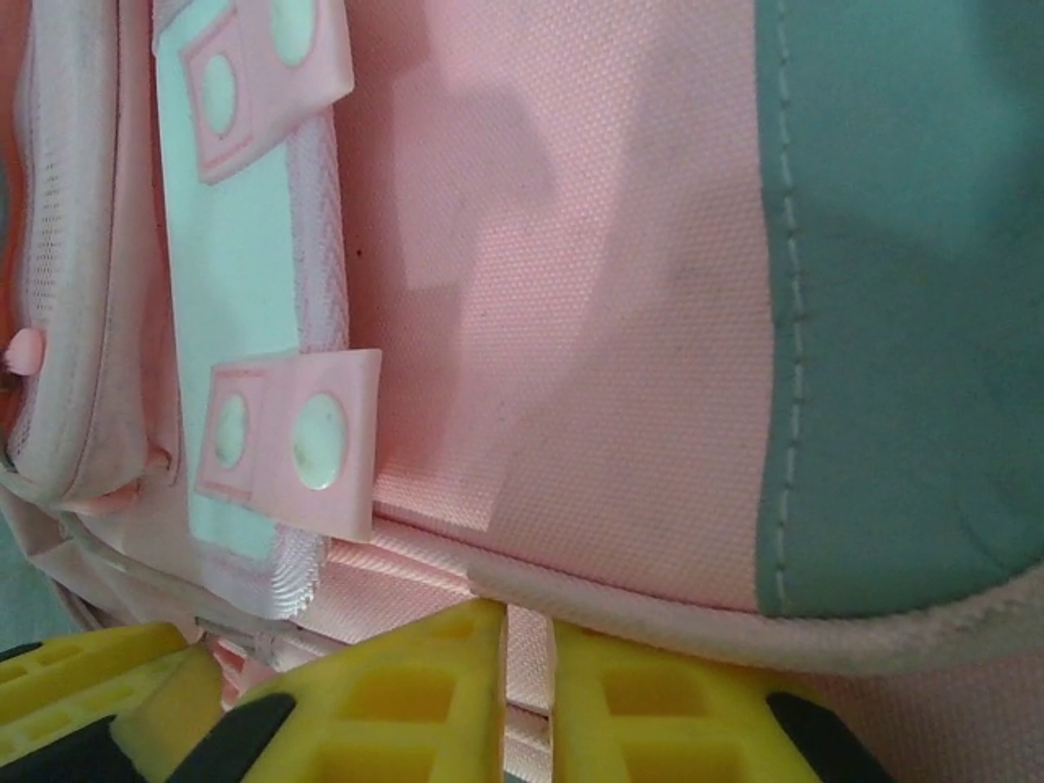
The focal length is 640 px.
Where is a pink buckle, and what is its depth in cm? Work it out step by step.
Location: (291, 420)
Edge pixels: (282, 520), (292, 355)
Size in pixels = √((292 − 282)² + (520 − 355)²) = 165 px
Physical size ≈ 2.7 cm
Depth = focal length × physical size / size in pixels = 640 × 2.7 / 165 = 10.5 cm
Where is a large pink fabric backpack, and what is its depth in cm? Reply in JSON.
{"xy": [650, 297], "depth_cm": 7.9}
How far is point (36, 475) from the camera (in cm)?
15.6
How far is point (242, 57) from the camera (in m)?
0.108
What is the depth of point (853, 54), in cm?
6.4
